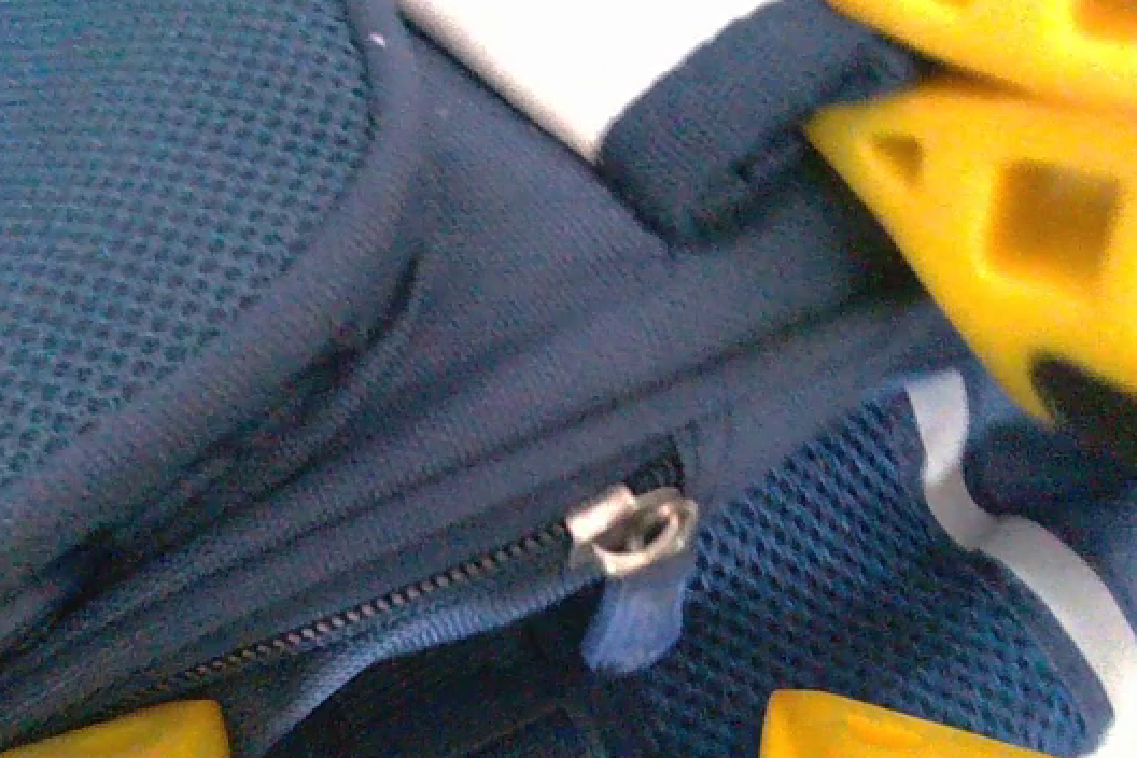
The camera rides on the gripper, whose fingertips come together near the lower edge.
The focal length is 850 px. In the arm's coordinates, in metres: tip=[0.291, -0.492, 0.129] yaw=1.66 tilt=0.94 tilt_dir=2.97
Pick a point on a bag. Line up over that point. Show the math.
Bag: at (233, 369)
Spot straight below the gripper: (459, 752)
Gap right in the picture ≈ -0.033 m
Gap up in the picture ≈ 0.028 m
Picture right, in the arm's axes = (cos(yaw), sin(yaw)) = (cos(1.66), sin(1.66)) = (-0.089, 0.996)
Picture up, in the arm's axes = (-sin(yaw), cos(yaw)) = (-0.996, -0.089)
Move = gap right * picture right + gap up * picture up = -0.033 * (-0.089, 0.996) + 0.028 * (-0.996, -0.089) = (-0.025, -0.035) m
Target = tip + move = (0.291, -0.492) + (-0.025, -0.035) = (0.266, -0.527) m
Length of the move = sqrt((-0.025)^2 + (-0.035)^2) = 0.043 m
Lined up already (within 0.02 m)? 0.043 >= 0.02, so no
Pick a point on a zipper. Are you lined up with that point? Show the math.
Zipper: at (621, 532)
Spot straight below the gripper: (459, 752)
Gap right in the picture ≈ 0.010 m
Gap up in the picture ≈ 0.021 m
Picture right, in the arm's axes = (cos(yaw), sin(yaw)) = (cos(1.66), sin(1.66)) = (-0.089, 0.996)
Picture up, in the arm's axes = (-sin(yaw), cos(yaw)) = (-0.996, -0.089)
Move = gap right * picture right + gap up * picture up = 0.010 * (-0.089, 0.996) + 0.021 * (-0.996, -0.089) = (-0.022, 0.008) m
Target = tip + move = (0.291, -0.492) + (-0.022, 0.008) = (0.269, -0.484) m
Length of the move = sqrt((-0.022)^2 + 0.008^2) = 0.023 m
Lined up (within 0.02 m)? 0.023 >= 0.02, so no
